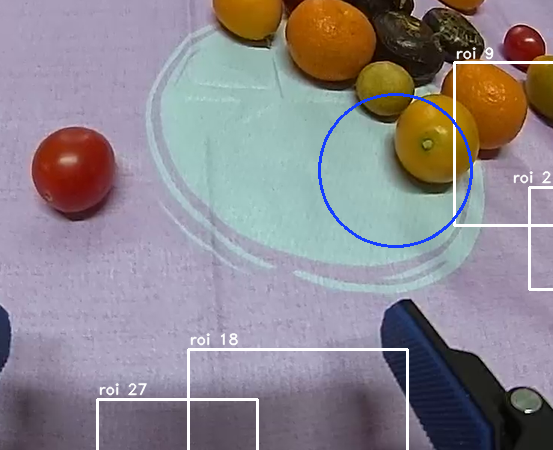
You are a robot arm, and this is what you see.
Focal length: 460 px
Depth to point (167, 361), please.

135mm

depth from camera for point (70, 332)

132mm

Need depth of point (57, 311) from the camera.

134mm

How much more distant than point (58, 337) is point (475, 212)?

62mm

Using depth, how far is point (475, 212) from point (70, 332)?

168mm

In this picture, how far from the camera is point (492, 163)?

211mm

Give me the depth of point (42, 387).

121mm

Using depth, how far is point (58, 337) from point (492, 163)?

203mm

